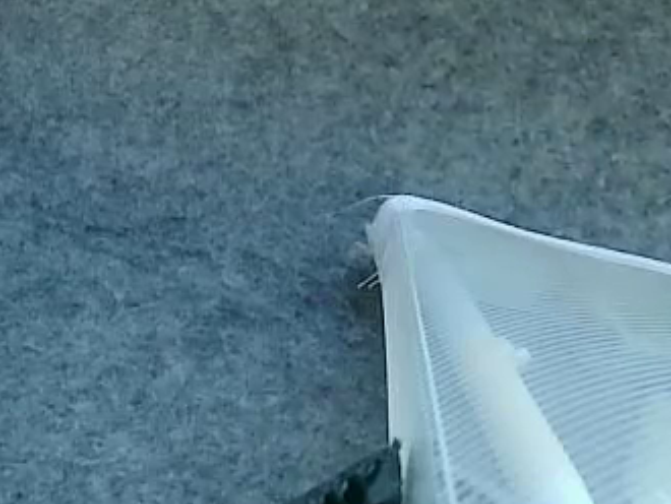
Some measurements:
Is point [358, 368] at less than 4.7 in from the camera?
No
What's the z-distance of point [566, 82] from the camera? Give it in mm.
The distance between the lens and point [566, 82] is 311 mm.
